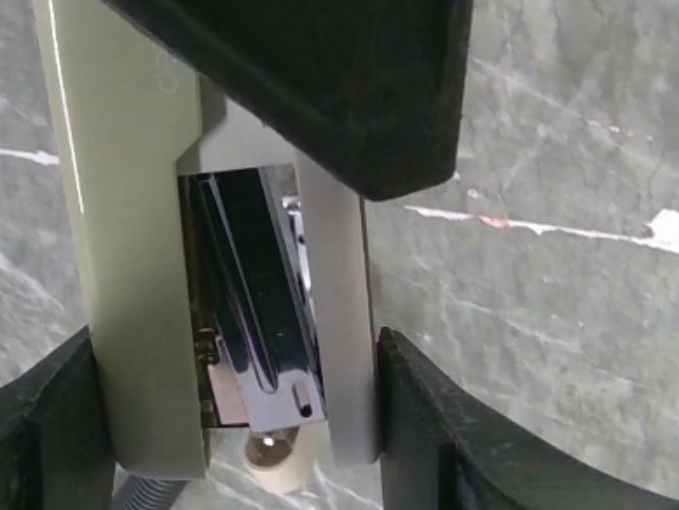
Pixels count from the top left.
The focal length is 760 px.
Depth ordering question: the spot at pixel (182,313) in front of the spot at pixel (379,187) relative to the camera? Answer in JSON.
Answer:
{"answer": false}
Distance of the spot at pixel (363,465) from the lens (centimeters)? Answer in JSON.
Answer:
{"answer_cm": 8}
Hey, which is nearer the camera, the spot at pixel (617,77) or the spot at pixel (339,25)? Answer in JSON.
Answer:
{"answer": "spot at pixel (339,25)"}
